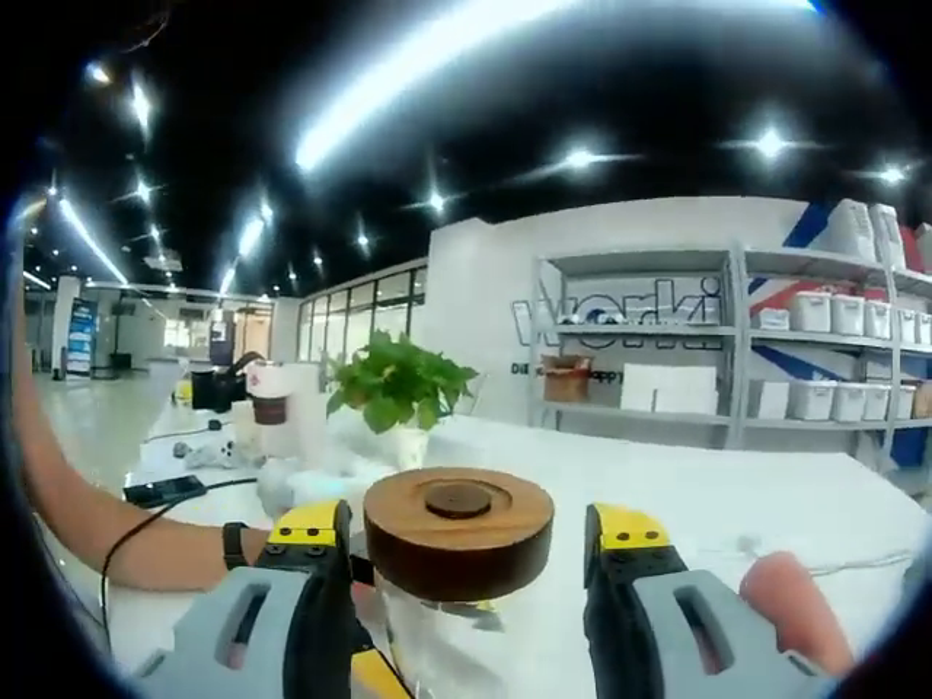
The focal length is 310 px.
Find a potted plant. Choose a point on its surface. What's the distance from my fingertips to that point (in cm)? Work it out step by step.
Where the fingertips would meet: at (503, 483), depth: about 12.8 cm
Potted plant: at (405, 386), depth: about 70.2 cm
Forward = object depth - fingertip depth = 70.2 - 12.8 = 57.4 cm
Right of the fingertips: about -18.0 cm
Down from the fingertips: about 1.1 cm
Distance = sqrt(forward^2 + right^2 + down^2) = sqrt(57.4^2 + (-18.0)^2 + 1.1^2) = 60.2 cm
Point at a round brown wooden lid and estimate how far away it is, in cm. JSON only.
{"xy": [455, 535], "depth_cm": 8.5}
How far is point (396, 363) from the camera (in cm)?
70.3
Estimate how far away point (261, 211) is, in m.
2.84
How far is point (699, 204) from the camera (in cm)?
190.7
